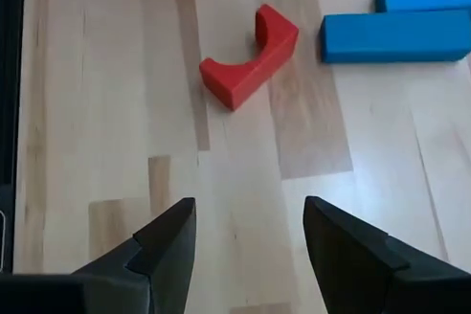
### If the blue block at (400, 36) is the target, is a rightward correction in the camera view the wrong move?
No

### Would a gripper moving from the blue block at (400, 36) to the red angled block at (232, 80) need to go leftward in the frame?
Yes

